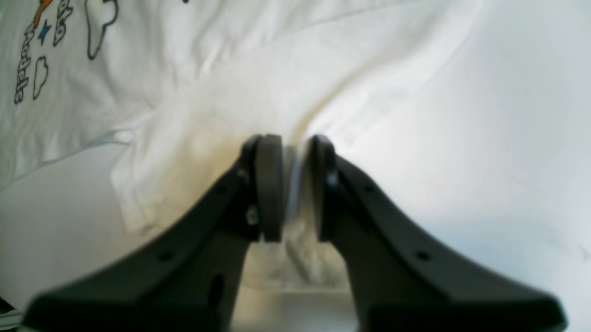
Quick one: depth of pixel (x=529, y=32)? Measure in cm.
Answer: 8.3
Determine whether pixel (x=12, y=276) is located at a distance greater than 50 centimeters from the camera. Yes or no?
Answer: no
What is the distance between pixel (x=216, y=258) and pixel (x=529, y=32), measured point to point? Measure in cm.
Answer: 12.2
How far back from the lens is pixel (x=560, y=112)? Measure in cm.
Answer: 7.8
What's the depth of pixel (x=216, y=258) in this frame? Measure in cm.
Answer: 6.9
